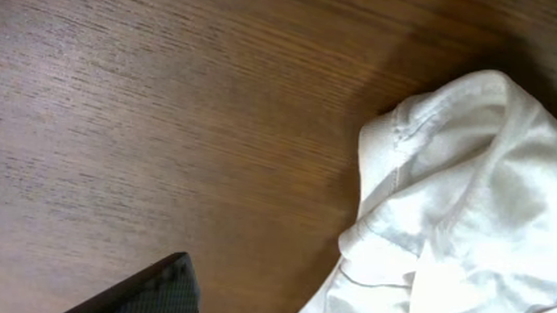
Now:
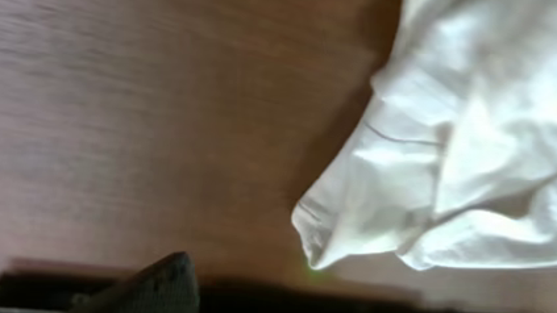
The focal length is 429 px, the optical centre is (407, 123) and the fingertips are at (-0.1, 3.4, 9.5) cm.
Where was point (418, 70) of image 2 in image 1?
[376, 235]
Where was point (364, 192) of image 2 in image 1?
out of view
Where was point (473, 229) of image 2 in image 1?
out of view
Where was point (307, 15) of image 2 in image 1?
[287, 182]
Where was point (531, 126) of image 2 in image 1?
[494, 275]
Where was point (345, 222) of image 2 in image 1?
out of view
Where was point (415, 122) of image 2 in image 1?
[381, 271]
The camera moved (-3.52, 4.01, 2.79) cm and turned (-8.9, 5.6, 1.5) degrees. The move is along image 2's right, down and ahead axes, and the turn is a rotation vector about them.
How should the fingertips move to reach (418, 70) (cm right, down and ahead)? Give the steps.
Match in image 1: (376, 235)
Lens distortion: small
Without the rotation = (376, 235) rotated by (8.9, -5.6, -1.5) degrees = (337, 168)
Disparity in y = 168 - 70 = 98 px
Pixels from centre = 168 - 123 = 45 px
Depth = (focal length * move down - pixels from centre * move ahead) / disparity = (429 * 4.01 - 45 * 2.79) / 98 = (1720.29 - 125.55) / 98 = 1594.74 / 98 = 16.3 cm
Right of the camera = (x - centre x) * depth / focal length = (418 - 407) * 16.3 / 429 = 0.4 cm
Down from the camera = (y - centre y) * depth / focal length = (70 - 123) * 16.3 / 429 = -2.0 cm
From the fingertips = (right, down, depth) - fingertips = (0.4, -2.0, 16.3) - (-0.1, 3.4, 9.5) = (0.5, -5.4, 6.8) cm
Is that point where the fingertips would close? no
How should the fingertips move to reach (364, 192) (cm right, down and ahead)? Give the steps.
Match in image 1: out of view, so can't triangulate
Depth ~ 20.8 cm
Right of the camera = (x - centre x) * depth / focal length = (364 - 407) * 20.8 / 429 = -2.1 cm
Down from the camera = (y - centre y) * depth / focal length = (192 - 123) * 20.8 / 429 = 3.3 cm
From the fingertips = (right, down, depth) - fingertips = (-2.1, 3.3, 20.8) - (-0.1, 3.4, 9.5) = (-2.0, -0.1, 11.3) cm
Is that point where the fingertips would close? no
